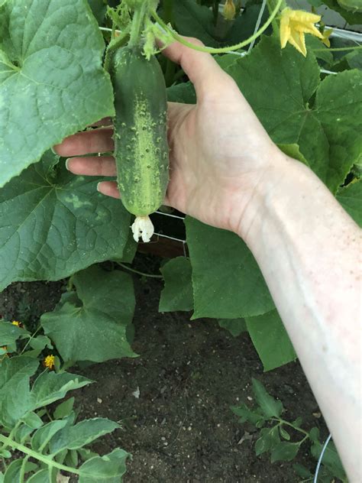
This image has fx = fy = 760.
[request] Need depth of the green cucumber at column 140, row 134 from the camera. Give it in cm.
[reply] Roughly 56.8 centimeters
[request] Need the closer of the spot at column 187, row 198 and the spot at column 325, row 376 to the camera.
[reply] The spot at column 325, row 376
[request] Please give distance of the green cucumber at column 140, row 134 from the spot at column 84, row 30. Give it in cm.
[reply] Roughly 8.6 centimeters
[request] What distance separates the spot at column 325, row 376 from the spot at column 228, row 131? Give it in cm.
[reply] Roughly 20.7 centimeters
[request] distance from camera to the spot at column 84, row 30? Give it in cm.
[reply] Roughly 53.2 centimeters
